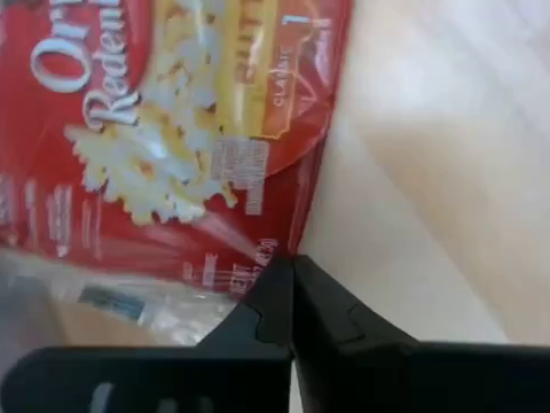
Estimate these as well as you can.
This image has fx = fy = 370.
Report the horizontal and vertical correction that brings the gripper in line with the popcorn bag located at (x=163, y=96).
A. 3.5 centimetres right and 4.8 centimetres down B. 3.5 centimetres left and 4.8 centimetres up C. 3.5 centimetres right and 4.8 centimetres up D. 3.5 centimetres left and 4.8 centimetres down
B
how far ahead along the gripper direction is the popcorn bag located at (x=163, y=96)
1.5 centimetres
